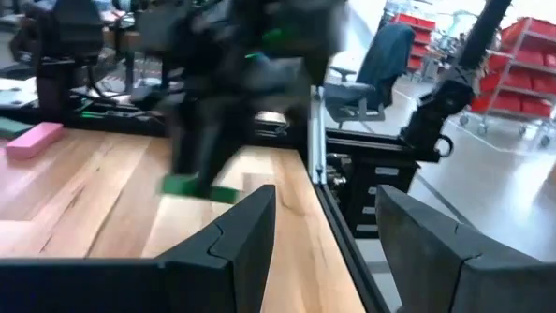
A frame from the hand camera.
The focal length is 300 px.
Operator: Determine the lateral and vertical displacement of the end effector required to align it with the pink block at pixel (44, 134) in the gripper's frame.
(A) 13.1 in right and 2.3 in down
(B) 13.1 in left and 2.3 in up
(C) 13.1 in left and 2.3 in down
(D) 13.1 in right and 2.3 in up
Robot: C
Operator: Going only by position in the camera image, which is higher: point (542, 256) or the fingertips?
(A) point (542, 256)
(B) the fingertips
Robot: B
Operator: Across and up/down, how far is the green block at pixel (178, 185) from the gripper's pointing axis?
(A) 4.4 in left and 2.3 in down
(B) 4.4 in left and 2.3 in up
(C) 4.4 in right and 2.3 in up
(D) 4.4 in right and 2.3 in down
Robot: A
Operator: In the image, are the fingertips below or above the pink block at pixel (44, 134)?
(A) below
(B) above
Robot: A
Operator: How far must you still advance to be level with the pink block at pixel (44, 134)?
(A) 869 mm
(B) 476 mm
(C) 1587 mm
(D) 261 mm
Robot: D
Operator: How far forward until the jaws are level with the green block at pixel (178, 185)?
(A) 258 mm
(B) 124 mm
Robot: B
